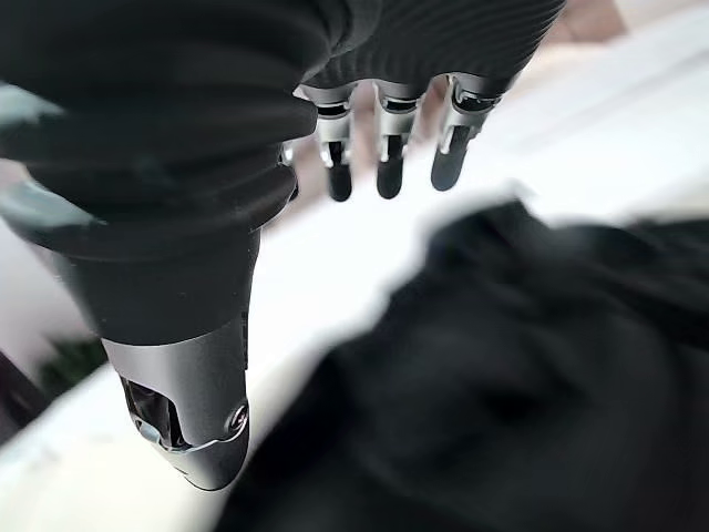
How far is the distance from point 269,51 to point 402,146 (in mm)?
130

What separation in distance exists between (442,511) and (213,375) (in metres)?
0.100

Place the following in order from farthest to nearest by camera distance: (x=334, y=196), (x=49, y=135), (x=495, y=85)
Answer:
1. (x=334, y=196)
2. (x=495, y=85)
3. (x=49, y=135)

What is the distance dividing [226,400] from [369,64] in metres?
0.091

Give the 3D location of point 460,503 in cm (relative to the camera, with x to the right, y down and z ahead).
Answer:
(4.3, 7.8, 12.4)

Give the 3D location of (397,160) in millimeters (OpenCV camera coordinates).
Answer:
(29, -61, 174)

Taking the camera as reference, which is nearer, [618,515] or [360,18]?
[360,18]

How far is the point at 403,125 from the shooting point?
15.9 cm

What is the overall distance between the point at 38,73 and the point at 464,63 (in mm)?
95

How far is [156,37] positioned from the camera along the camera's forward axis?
0.136ft

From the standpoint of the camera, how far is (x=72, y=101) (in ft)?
0.135

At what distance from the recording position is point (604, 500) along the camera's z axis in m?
0.121

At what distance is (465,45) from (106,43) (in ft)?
0.271

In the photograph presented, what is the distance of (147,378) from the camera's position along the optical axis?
0.066 m

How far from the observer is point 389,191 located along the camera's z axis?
7.15 inches

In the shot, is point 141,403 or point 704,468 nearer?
point 141,403

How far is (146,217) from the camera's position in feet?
0.164

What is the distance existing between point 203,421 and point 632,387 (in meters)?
0.172

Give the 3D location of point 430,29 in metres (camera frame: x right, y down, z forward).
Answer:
(0.021, -0.059, 0.081)

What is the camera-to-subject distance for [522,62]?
0.100 metres

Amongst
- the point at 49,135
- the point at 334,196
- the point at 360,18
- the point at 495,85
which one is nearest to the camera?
the point at 49,135

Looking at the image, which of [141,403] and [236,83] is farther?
[141,403]

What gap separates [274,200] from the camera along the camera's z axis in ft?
0.213
